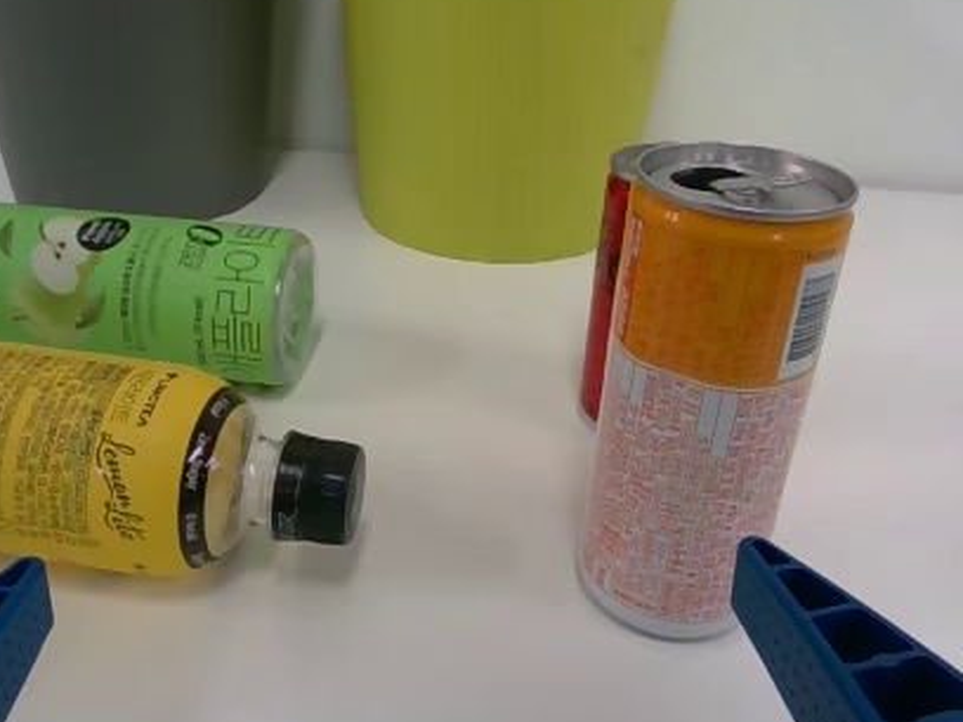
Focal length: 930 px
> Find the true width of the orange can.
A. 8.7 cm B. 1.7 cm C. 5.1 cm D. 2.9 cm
C
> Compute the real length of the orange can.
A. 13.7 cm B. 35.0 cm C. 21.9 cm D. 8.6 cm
A
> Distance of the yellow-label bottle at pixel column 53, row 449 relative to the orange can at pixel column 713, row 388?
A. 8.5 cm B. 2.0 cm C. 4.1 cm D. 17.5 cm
D
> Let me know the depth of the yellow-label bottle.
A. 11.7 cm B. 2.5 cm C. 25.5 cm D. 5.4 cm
C
